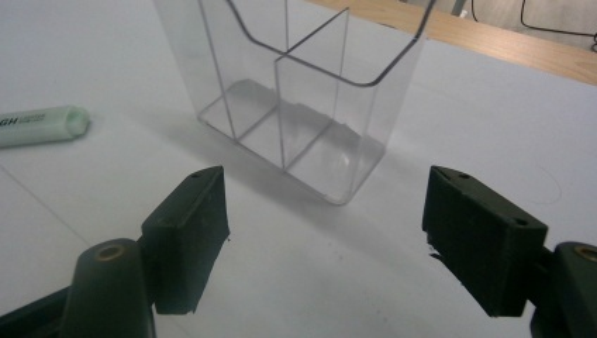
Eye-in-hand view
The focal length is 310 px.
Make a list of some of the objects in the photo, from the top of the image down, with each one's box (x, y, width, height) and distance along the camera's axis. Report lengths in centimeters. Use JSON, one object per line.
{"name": "clear plastic organizer", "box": [155, 0, 279, 204], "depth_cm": 13.0}
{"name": "light green highlighter", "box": [0, 106, 90, 42], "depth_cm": 20.2}

